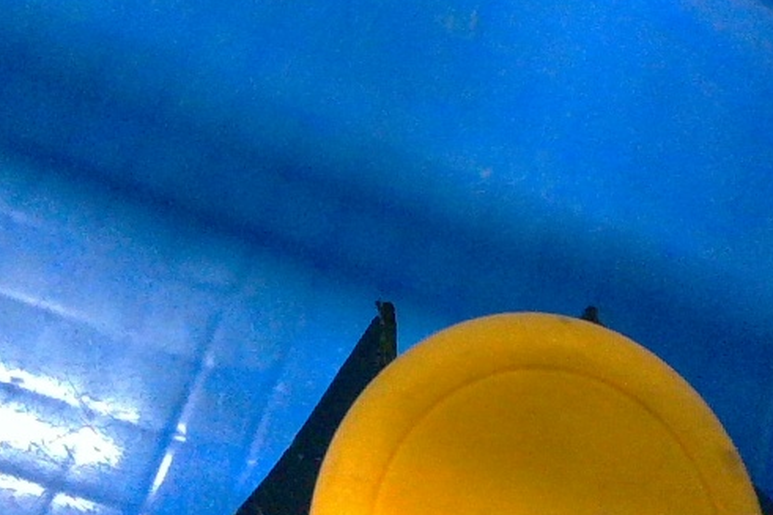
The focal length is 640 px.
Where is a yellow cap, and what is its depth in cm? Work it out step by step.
Location: (534, 441)
Endpoints: (334, 436), (728, 436)
Span in the image = 728 - 334 = 394 px
True span ≈ 4.2 cm
Distance = focal length * true span / span in the image = 640 * 4.2 / 394 = 6.8 cm
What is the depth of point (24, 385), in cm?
17.2
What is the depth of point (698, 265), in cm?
21.9
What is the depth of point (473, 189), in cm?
21.1
